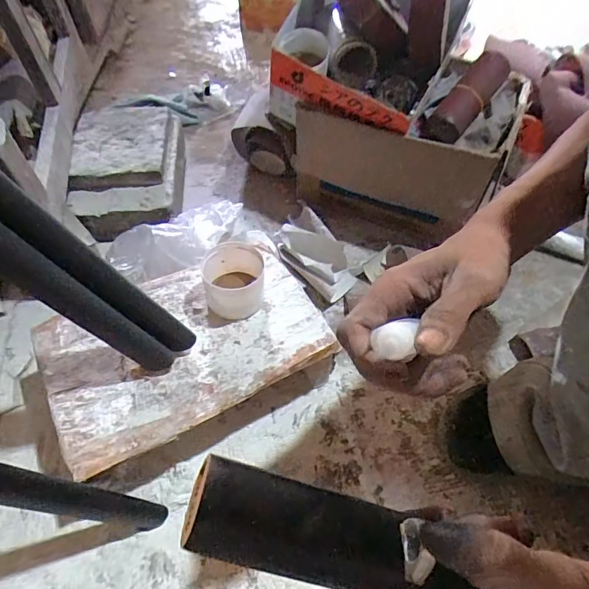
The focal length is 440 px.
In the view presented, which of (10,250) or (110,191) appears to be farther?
(110,191)

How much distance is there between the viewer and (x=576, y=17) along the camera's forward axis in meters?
0.99

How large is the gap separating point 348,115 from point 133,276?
34.6 cm

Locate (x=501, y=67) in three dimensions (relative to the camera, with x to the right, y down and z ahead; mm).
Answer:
(290, -318, 615)

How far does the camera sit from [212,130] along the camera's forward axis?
0.84 metres

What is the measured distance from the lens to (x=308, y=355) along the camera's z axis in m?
0.45

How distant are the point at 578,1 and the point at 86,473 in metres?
1.27

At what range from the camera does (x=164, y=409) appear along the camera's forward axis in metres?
0.41

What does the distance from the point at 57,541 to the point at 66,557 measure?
0.71 inches

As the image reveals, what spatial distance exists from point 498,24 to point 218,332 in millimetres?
880

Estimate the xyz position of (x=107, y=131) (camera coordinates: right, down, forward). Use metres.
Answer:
(-0.289, -0.251, 0.676)

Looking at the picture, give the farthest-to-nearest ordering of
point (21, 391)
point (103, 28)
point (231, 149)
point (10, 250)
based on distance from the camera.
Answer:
point (103, 28), point (231, 149), point (21, 391), point (10, 250)

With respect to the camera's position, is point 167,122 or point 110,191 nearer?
point 110,191

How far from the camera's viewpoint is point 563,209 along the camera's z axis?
0.33 m

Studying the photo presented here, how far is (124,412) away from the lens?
15.91 inches

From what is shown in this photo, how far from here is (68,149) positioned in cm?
63.0

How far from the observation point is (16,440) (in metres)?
0.48

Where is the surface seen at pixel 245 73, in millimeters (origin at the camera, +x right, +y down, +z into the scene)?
(-113, -509, 1009)

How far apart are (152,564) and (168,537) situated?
0.03m

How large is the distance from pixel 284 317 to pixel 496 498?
11.52 inches

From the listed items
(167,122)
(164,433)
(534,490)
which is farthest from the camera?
(167,122)

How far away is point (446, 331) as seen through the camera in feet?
0.70

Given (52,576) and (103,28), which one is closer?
(52,576)
